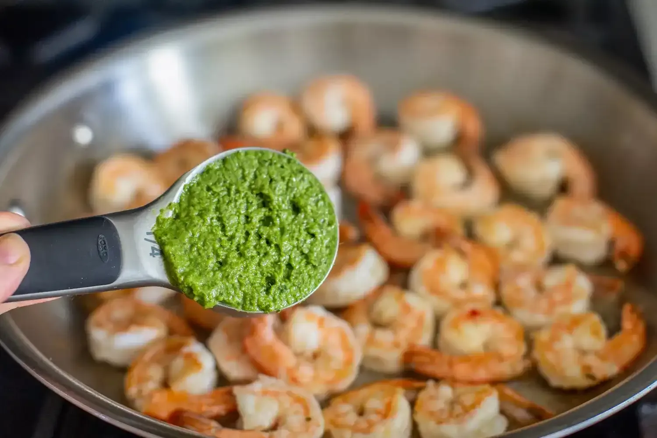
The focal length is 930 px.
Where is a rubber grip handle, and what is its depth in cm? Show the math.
Location: (71, 255)
Opposite edges: (14, 292), (119, 242)
Size in pixels = √((119 − 14)² + (292 − 242)²) = 116 px
Actual size ≈ 3.8 cm
Distance from the camera = focal length × actual size / size in pixels = 930 × 3.8 / 116 = 30.5 cm
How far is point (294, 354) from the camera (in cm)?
35.2
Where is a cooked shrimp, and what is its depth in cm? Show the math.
Location: (474, 348)
Opposite edges: (404, 358), (524, 340)
Size in pixels = √((524 − 404)² + (358 − 340)²) = 121 px
Actual size ≈ 4.7 cm
Distance from the camera = focal length × actual size / size in pixels = 930 × 4.7 / 121 = 36.1 cm
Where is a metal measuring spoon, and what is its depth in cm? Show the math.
Location: (107, 250)
Opposite edges: (0, 279), (336, 231)
Size in pixels = √((336 − 0)² + (279 − 231)²) = 339 px
Actual size ≈ 11.3 cm
Distance from the camera = focal length × actual size / size in pixels = 930 × 11.3 / 339 = 31.0 cm
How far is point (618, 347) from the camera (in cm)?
35.3
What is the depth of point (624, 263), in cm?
39.9
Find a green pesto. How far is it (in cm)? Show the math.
Location: (249, 233)
Opposite edges: (163, 254), (333, 212)
Size in pixels = √((333 − 163)² + (254 − 212)²) = 175 px
Actual size ≈ 6.3 cm
Distance from the camera = focal length × actual size / size in pixels = 930 × 6.3 / 175 = 33.5 cm
